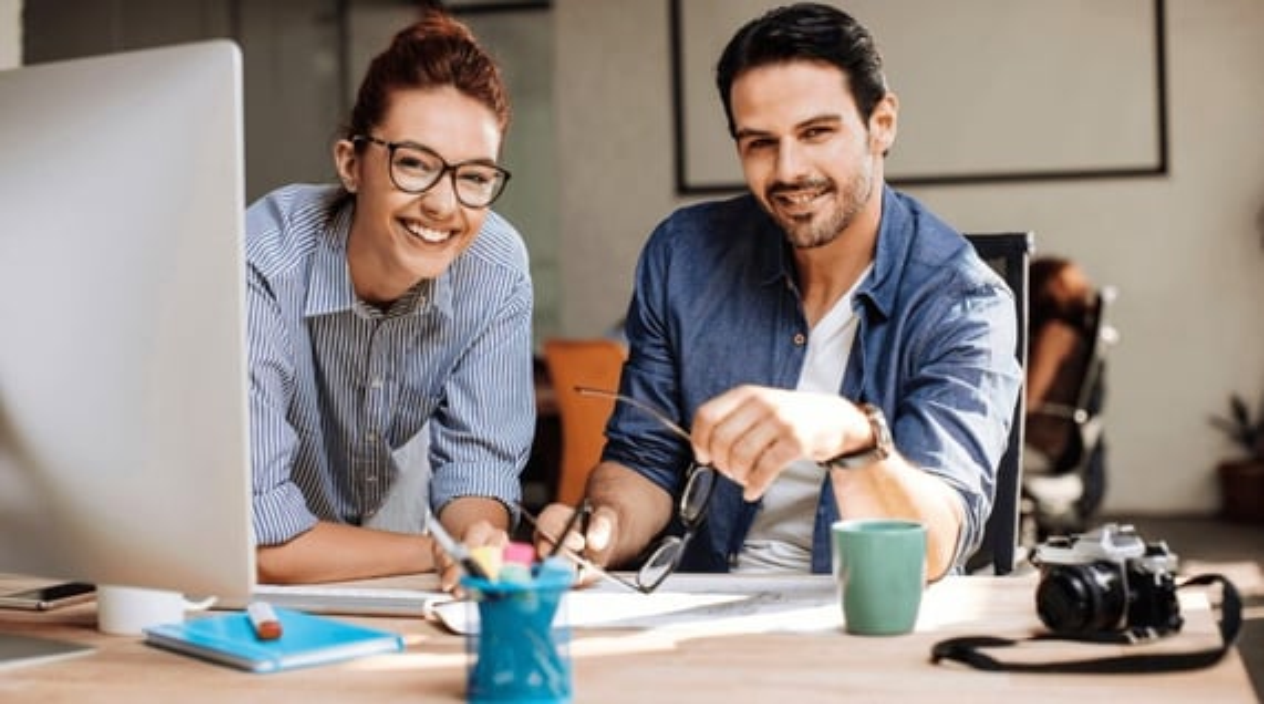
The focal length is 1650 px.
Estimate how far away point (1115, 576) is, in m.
1.37
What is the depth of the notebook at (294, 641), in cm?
139.5
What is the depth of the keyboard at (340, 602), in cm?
159.8
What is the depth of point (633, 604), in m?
1.55
